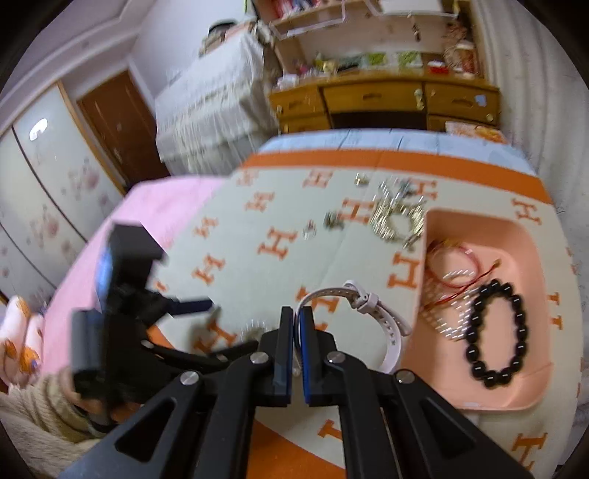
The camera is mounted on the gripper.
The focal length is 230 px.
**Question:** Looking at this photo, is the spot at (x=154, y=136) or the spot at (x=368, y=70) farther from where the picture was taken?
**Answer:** The spot at (x=154, y=136).

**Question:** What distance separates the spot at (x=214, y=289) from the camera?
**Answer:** 28.1 cm.

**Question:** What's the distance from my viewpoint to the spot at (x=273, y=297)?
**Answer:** 24.3 cm.

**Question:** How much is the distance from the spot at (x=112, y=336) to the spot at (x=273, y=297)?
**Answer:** 17.2 cm.

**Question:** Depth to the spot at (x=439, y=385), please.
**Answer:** 12.8 cm.

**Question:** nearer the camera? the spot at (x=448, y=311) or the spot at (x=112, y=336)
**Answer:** The spot at (x=112, y=336).

